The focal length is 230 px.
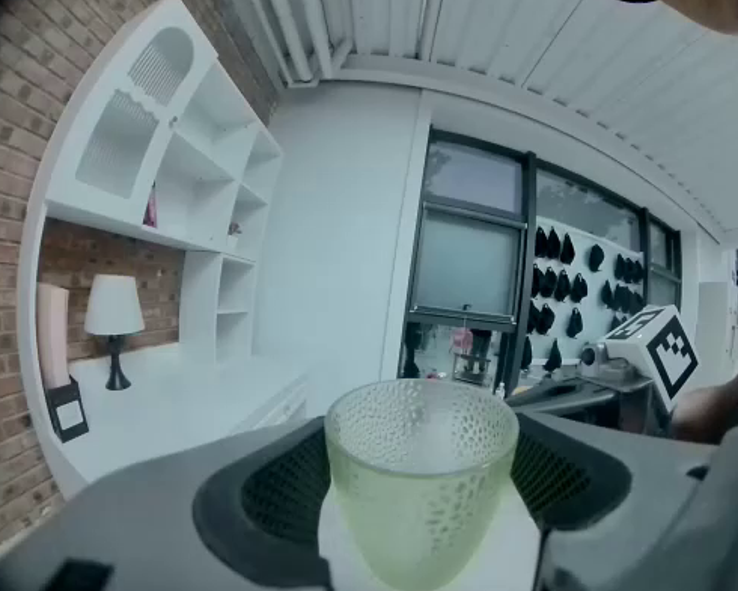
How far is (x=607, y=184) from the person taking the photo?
54.07 inches

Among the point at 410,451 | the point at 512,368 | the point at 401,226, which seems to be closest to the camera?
the point at 410,451

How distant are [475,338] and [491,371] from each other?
335 mm

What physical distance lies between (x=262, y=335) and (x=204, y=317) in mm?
464

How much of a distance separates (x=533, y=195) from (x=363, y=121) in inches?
55.14

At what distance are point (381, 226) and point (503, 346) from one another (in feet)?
4.308

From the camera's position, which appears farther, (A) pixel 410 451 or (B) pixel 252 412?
(B) pixel 252 412

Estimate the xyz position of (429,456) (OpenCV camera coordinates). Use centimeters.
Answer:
(2.6, 7.7, 9.0)

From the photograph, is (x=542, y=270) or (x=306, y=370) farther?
(x=542, y=270)

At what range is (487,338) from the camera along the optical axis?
5.281ft

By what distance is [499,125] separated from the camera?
4.453 ft

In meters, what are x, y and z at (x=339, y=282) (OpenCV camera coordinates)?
(-0.170, -0.074, 1.326)

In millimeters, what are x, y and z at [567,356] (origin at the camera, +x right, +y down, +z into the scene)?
(1712, 529, 1475)

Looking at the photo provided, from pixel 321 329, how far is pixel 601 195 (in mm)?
2831

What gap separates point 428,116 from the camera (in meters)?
1.311

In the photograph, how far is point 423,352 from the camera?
1669 mm

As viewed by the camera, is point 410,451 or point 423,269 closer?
point 410,451

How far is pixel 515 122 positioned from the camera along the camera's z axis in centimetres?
126.6

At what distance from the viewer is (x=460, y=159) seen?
1.618 m

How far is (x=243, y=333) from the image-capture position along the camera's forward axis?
118.3 centimetres

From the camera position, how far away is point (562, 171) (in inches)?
58.11

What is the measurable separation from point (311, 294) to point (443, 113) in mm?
1631

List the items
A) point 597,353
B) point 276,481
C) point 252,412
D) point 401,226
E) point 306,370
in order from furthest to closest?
point 401,226, point 306,370, point 252,412, point 597,353, point 276,481
